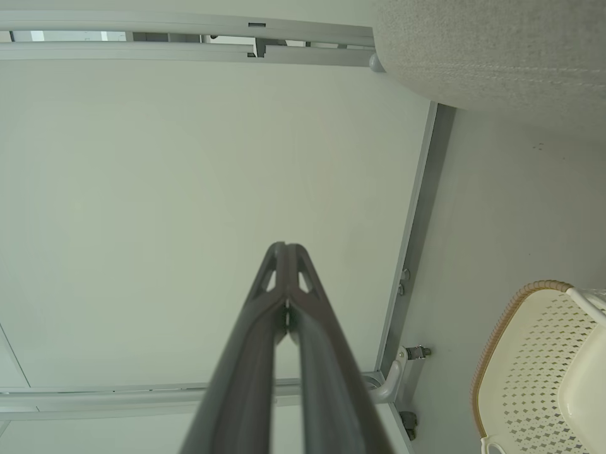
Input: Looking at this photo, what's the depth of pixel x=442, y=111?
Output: That's 78.0 centimeters.
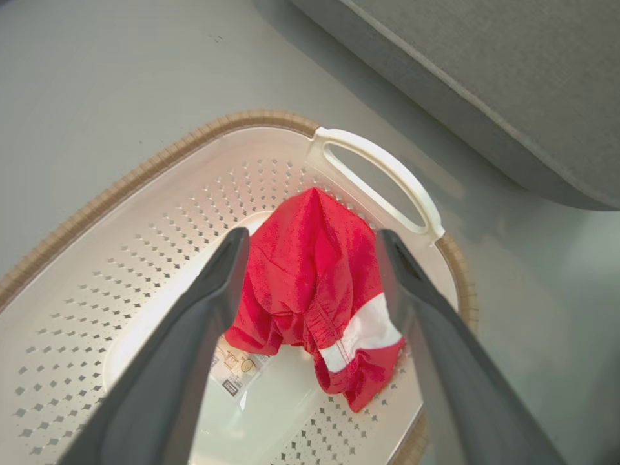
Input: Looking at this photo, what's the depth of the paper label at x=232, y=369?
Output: That's 30.9 centimeters.
